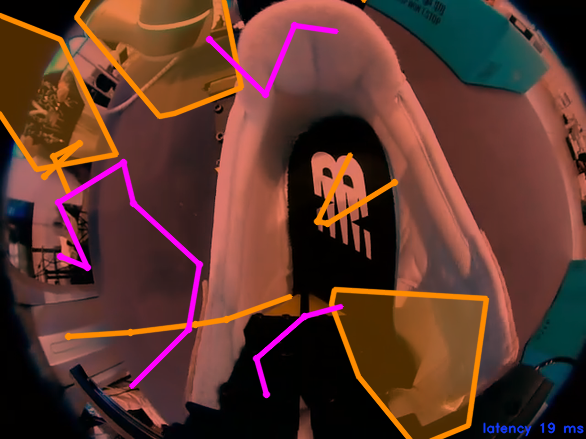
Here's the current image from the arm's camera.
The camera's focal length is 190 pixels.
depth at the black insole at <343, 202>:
99 mm.
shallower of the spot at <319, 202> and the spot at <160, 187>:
The spot at <319, 202>.
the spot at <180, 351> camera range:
139 mm.
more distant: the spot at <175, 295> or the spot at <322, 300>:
The spot at <175, 295>.
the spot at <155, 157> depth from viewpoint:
163 mm.
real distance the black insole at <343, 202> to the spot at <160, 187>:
183 mm.
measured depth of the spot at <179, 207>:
152 mm.
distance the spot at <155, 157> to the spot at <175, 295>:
155 mm.
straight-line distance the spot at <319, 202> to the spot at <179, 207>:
136 mm.
